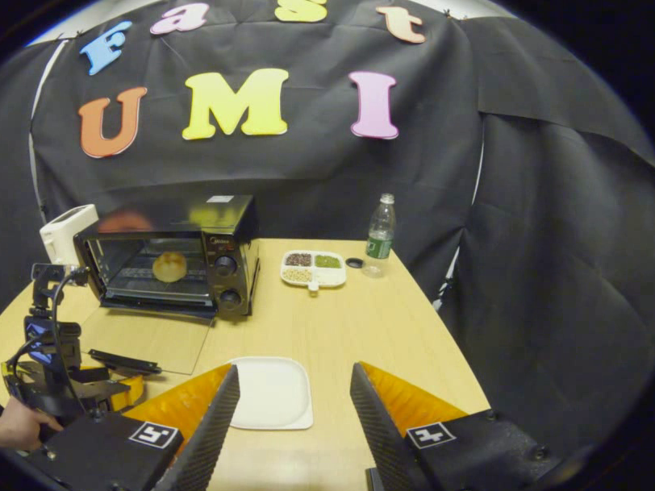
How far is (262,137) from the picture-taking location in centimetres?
75.4

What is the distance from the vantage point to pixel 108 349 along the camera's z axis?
29.0cm

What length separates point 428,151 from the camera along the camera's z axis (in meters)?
0.853

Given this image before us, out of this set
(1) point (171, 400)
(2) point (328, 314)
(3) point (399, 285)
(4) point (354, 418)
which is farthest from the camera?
(3) point (399, 285)

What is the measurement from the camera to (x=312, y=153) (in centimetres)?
79.9

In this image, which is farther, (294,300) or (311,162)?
(311,162)

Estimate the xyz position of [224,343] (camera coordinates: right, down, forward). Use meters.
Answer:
(-0.168, 0.184, 0.374)

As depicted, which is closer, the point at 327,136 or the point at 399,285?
the point at 399,285

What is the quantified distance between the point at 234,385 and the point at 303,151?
80.5 centimetres

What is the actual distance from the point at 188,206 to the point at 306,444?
0.522 m

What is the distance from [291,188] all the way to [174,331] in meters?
0.615

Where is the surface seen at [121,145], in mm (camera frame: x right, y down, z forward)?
(-692, -427, 619)

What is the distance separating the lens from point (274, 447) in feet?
0.708

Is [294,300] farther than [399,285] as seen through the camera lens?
No

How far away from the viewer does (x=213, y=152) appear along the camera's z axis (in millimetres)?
739

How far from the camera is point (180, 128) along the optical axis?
2.226 feet

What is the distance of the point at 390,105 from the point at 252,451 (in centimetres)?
106.6

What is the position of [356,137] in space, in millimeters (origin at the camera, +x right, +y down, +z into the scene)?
(108, -413, 800)

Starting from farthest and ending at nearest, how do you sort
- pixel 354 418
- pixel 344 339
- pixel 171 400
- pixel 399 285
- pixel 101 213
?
1. pixel 101 213
2. pixel 399 285
3. pixel 344 339
4. pixel 354 418
5. pixel 171 400

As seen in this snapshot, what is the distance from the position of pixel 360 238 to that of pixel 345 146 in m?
0.373

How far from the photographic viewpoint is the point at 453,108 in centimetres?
79.9

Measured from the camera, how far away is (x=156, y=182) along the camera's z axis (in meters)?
0.722

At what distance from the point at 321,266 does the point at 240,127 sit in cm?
57.4
